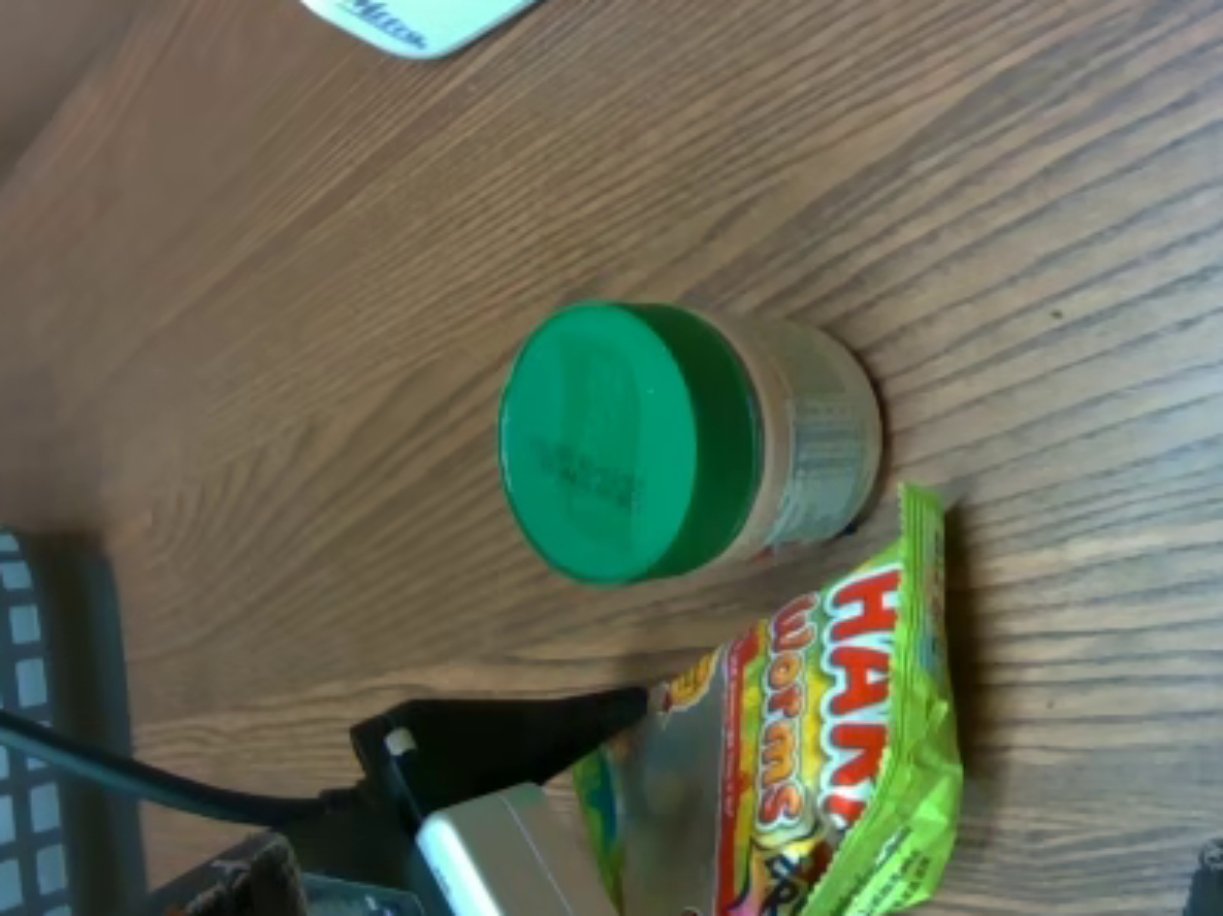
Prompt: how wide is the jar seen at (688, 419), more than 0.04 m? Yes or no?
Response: Yes.

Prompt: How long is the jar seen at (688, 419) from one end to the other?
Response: 0.100 m.

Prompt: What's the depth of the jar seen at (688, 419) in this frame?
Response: 0.214 m.

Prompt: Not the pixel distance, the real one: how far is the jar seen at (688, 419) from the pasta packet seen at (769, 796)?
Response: 0.092 m.

